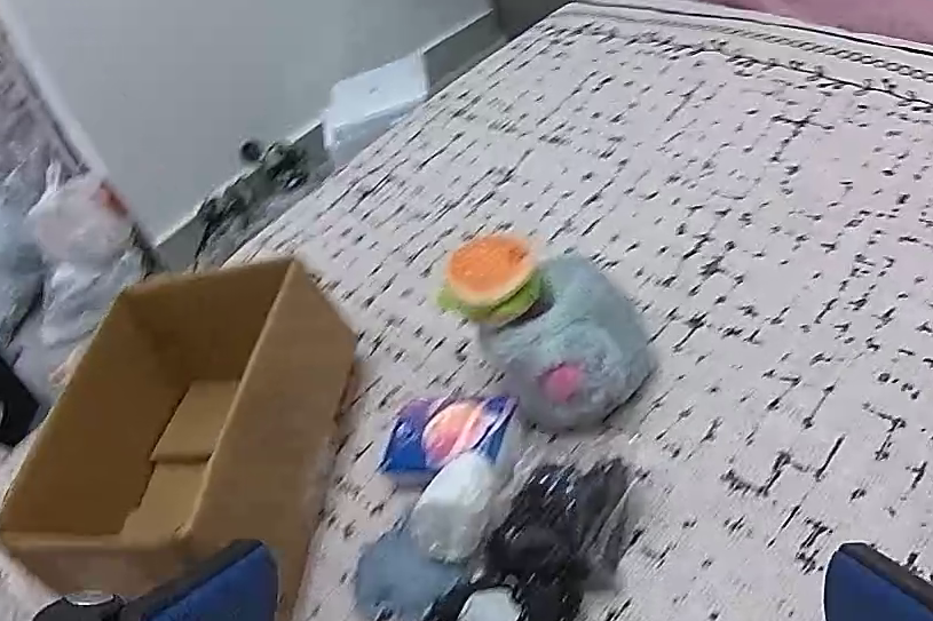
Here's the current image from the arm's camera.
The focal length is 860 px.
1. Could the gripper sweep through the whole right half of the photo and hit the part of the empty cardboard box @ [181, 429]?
no
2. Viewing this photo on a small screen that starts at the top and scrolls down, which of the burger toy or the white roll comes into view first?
the burger toy
